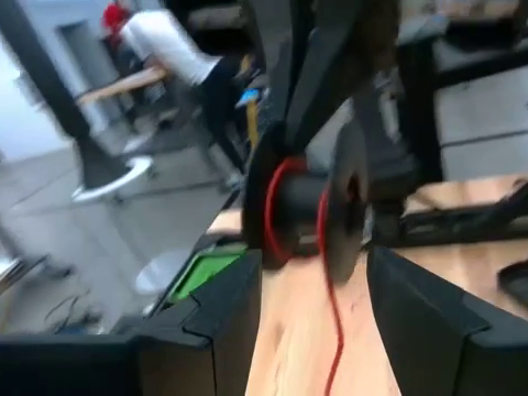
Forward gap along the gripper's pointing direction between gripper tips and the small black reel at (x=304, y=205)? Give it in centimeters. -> Looks like 2.9 cm.
